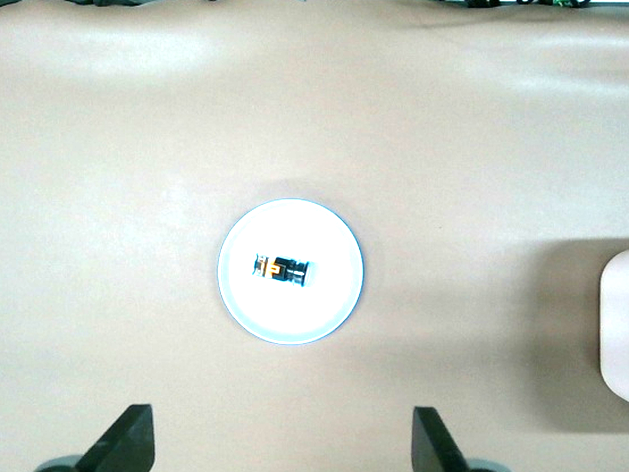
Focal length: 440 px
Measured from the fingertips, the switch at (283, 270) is 0.386 m away.
